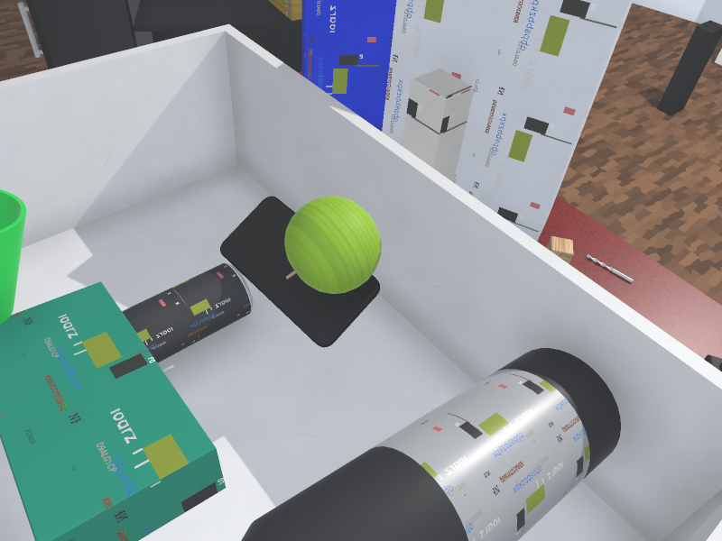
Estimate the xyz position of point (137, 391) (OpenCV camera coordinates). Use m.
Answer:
(-0.139, 0.076, 0.369)

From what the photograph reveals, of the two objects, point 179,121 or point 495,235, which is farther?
point 179,121

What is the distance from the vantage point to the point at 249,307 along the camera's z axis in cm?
53.8

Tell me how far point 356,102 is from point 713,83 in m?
2.14

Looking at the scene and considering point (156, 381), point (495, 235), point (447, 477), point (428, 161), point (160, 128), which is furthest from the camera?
point (160, 128)

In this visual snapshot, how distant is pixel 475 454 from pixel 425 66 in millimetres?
402

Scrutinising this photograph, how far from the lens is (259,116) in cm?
63.1

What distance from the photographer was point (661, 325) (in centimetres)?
59.7

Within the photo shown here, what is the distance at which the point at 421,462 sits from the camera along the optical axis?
0.31 meters

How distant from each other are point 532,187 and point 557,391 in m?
0.30

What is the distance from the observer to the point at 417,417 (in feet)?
1.65

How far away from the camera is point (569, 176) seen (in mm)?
1808

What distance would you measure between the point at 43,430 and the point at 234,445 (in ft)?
0.52

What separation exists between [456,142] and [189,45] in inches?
11.15

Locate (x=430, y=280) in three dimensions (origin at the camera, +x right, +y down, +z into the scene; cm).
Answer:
(6.1, 0.9, 51.5)

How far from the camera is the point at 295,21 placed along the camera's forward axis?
166.5 cm

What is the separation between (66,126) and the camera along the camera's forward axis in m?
0.56

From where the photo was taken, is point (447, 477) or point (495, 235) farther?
point (495, 235)

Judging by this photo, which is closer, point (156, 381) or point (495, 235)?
point (156, 381)

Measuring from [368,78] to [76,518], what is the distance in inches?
23.08

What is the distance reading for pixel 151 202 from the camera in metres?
0.67

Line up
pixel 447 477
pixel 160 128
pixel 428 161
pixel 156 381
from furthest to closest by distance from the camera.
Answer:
1. pixel 160 128
2. pixel 428 161
3. pixel 156 381
4. pixel 447 477

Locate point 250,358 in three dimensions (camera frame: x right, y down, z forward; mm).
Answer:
(-99, 79, 531)
